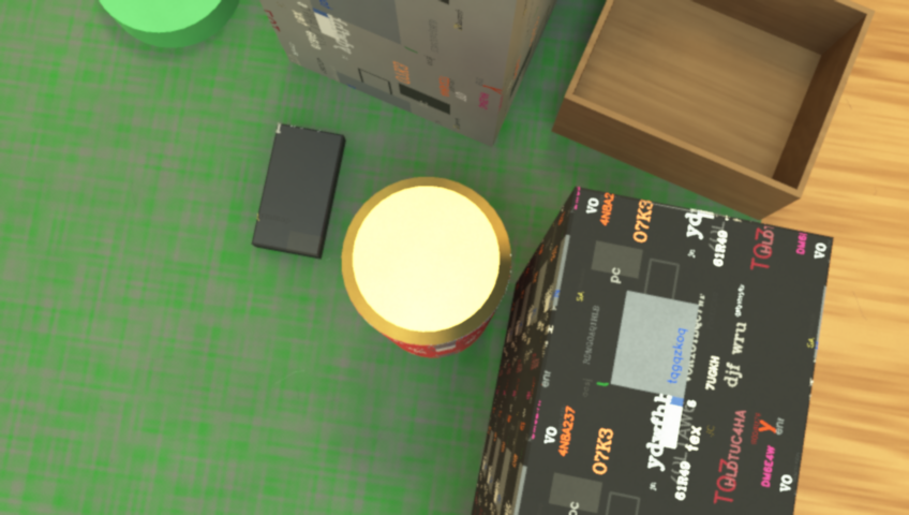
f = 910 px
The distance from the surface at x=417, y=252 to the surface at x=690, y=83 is 20.5 cm.
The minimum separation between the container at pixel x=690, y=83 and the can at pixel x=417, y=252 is 6.8 cm.
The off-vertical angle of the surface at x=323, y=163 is 90 deg.
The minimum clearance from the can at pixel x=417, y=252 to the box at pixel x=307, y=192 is 2.8 cm.
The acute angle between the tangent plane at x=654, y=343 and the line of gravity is 90 deg.
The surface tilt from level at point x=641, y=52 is 0 deg.
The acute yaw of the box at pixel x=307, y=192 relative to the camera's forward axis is 10 deg.
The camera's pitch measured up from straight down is 8 deg.
